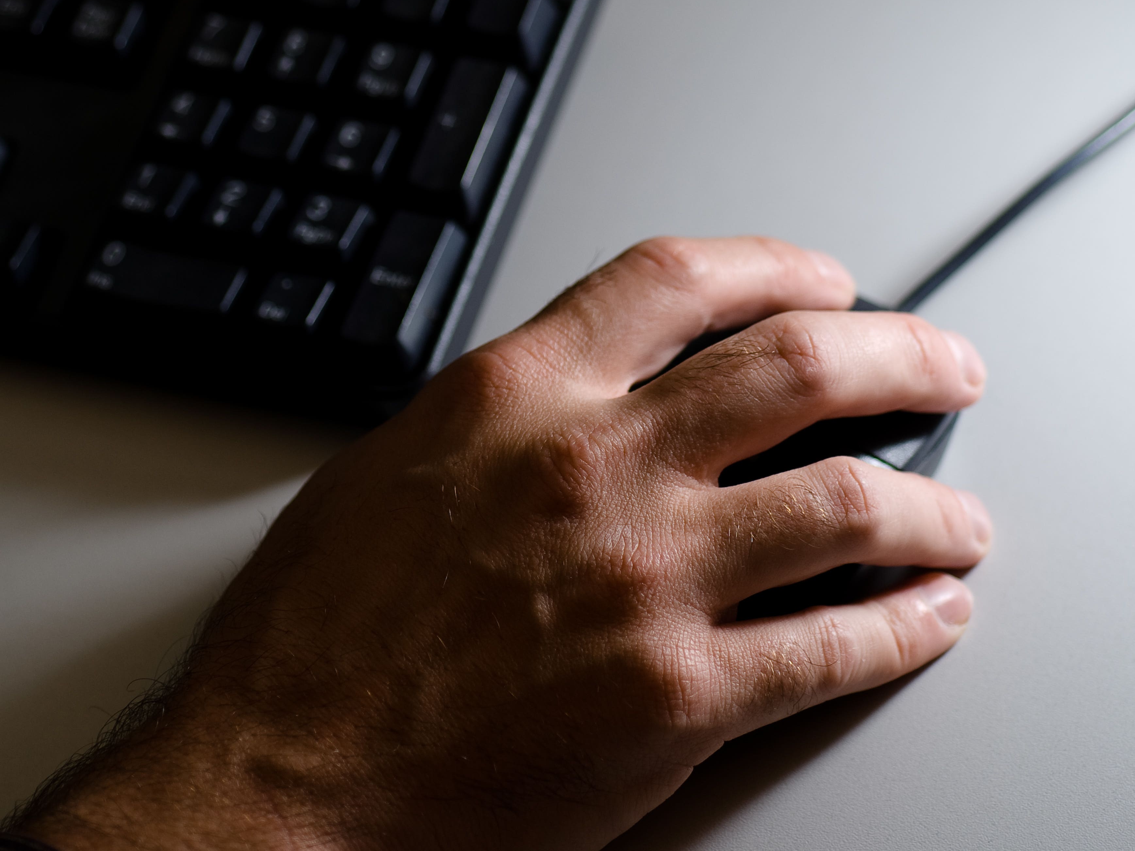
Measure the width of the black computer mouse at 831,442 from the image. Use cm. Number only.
6.4
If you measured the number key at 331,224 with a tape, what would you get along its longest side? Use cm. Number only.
1.8
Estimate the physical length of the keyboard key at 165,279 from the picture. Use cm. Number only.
3.3
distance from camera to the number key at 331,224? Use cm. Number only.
26.5
